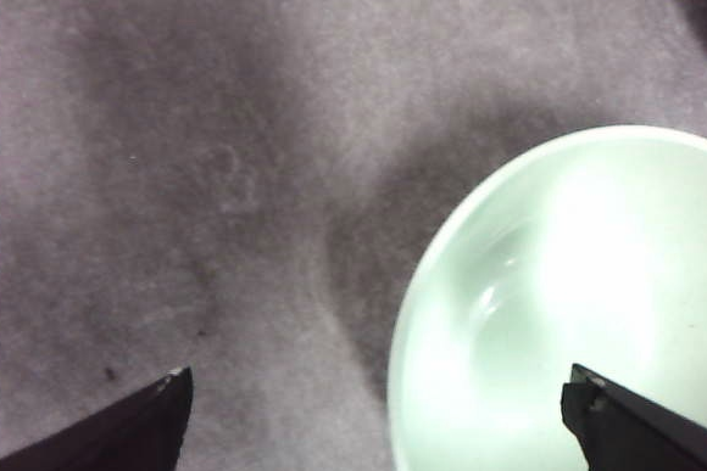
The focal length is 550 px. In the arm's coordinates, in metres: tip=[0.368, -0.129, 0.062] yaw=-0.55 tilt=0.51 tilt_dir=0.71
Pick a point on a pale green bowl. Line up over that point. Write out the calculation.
Pale green bowl: pixel (606, 253)
Spot straight below the gripper: (379, 384)
Offset right in the picture ≈ 0.087 m
Offset up in the picture ≈ 0.040 m
Picture right, in the arm's axes = (cos(yaw), sin(yaw)) = (cos(-0.55), sin(-0.55)) = (0.853, -0.523)
Picture up, in the arm's axes = (-sin(yaw), cos(yaw)) = (0.523, 0.853)
Move = offset right × picture right + offset up × picture up = 0.087 × (0.853, -0.523) + 0.040 × (0.523, 0.853) = (0.095, -0.011) m
Goal = tip + move = (0.368, -0.129) + (0.095, -0.011) = (0.463, -0.140) m
Length of the move = √(0.095² + (-0.011)²) = 0.096 m
Already lined up (within 0.02 m)? 0.096 ≥ 0.02, so no
